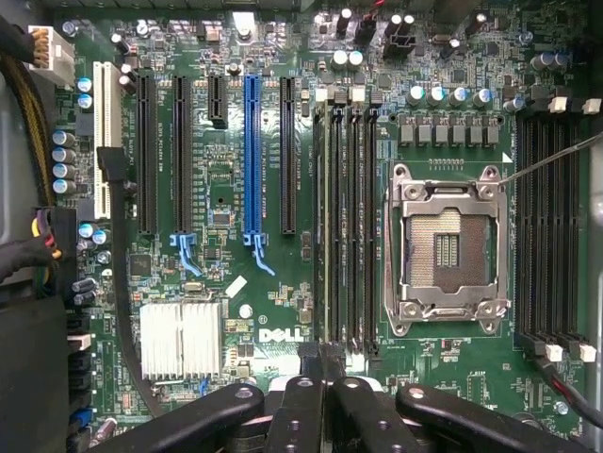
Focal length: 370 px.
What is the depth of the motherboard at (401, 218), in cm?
22.4
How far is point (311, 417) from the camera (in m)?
0.089
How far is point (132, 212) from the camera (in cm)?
21.9
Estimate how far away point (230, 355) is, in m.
0.221
